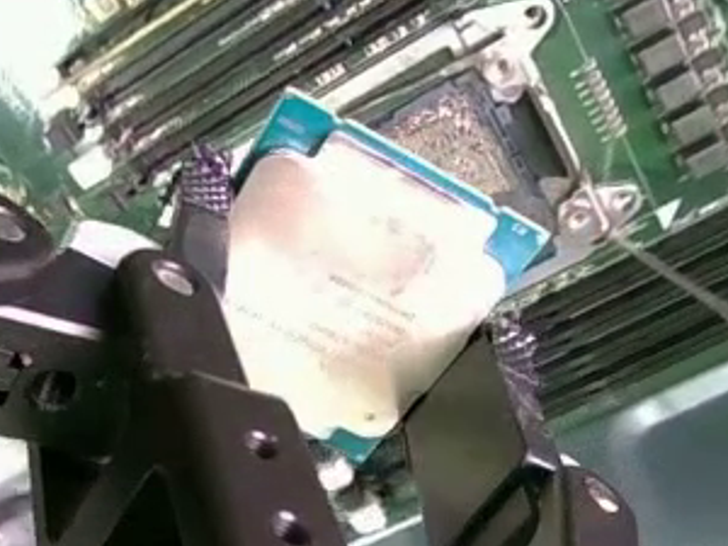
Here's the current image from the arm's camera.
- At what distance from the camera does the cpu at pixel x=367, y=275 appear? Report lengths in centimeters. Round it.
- About 15 cm.
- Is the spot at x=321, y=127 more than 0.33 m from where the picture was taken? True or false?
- False
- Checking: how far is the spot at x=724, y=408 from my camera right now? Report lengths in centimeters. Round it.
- That's 28 cm.
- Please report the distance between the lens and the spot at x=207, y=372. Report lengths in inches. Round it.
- Maybe 4 in.
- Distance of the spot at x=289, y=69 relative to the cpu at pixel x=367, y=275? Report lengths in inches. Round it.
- Roughly 4 in.
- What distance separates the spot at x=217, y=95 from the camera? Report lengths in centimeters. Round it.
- Estimated at 24 cm.
